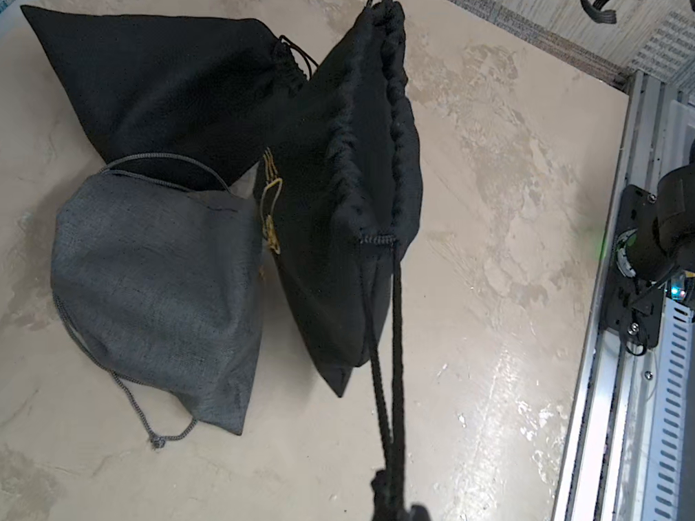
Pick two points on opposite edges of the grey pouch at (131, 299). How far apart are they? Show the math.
True size ≈ 16.8 cm
Edge pixels: (54, 299), (258, 301)
Size in the image = √((258 - 54)² + (301 - 299)²) = 204 px
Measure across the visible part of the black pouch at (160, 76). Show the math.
True size ≈ 12.3 cm
Edge pixels: (156, 150), (164, 16)
Size in the image = √((164 - 156)² + (150 - 16)²) = 134 px
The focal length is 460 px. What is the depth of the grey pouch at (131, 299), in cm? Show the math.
Depth = focal length · true size / size in the image = 460 · 16.8 / 204 = 37.9 cm
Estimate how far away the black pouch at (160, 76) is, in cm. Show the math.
Depth = focal length · true size / size in the image = 460 · 12.3 / 134 = 42.2 cm
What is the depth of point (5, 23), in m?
0.51
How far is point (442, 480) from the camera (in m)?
0.43
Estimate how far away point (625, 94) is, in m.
0.69
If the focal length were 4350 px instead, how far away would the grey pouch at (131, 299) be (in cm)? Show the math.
Depth = focal length · true size / size in the image = 4350 · 16.8 / 204 = 358.2 cm
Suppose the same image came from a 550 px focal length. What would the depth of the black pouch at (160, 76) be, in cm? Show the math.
Depth = focal length · true size / size in the image = 550 · 12.3 / 134 = 50.5 cm
